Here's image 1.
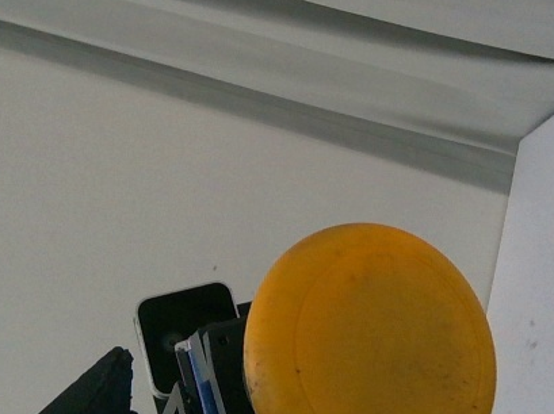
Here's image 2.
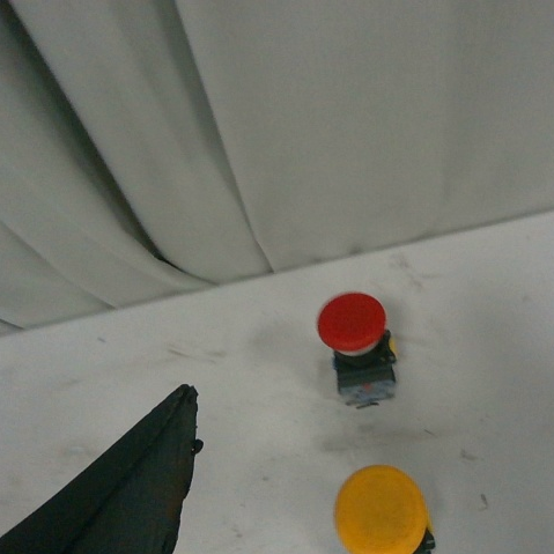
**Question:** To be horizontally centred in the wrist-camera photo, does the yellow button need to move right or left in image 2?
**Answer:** left

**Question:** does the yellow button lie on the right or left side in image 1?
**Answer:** right

